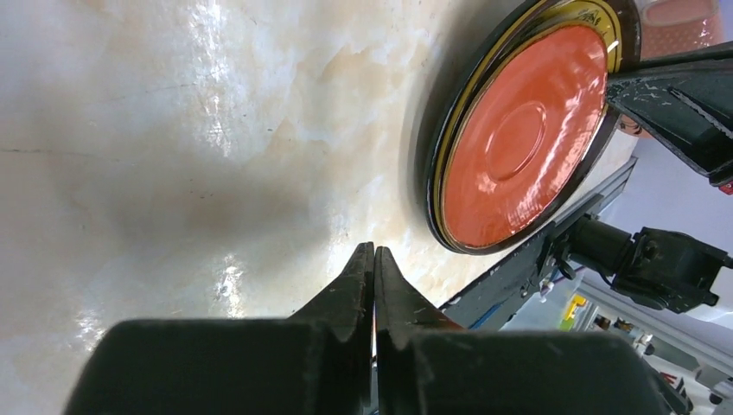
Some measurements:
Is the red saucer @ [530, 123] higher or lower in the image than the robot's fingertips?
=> The red saucer @ [530, 123] is higher in the image.
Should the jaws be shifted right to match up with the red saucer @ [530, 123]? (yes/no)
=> yes
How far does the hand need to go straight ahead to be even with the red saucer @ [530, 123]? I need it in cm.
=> 8.6 centimeters in the pointing direction.
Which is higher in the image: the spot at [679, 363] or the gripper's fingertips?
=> The gripper's fingertips are higher in the image.
